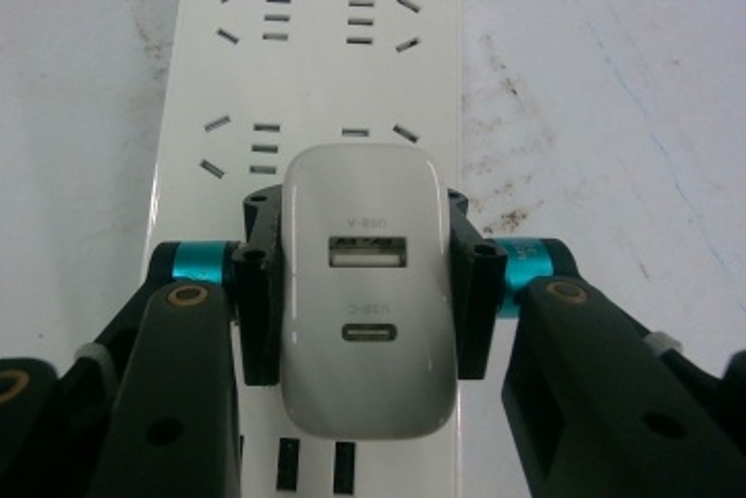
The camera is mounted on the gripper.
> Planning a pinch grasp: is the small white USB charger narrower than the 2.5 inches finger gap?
Yes
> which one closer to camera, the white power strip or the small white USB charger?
The small white USB charger
